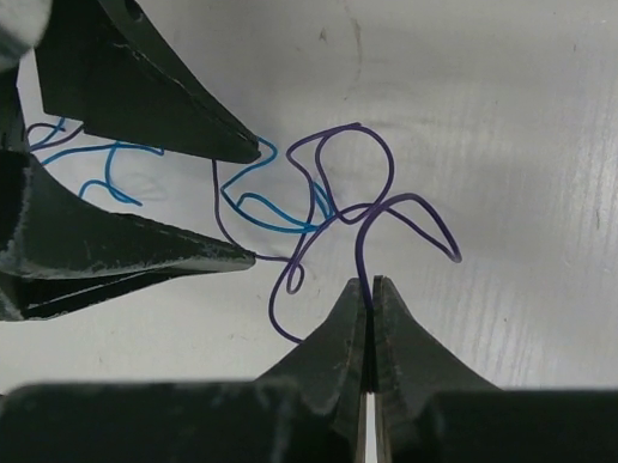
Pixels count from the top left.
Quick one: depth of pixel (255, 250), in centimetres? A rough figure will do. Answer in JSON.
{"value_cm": 26}
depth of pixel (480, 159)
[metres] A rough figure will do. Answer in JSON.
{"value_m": 0.21}
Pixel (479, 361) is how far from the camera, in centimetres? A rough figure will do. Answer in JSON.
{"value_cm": 23}
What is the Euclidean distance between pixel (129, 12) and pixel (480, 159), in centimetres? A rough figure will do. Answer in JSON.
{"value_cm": 14}
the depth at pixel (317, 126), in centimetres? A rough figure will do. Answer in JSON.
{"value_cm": 24}
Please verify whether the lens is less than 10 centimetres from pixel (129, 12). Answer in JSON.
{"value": false}
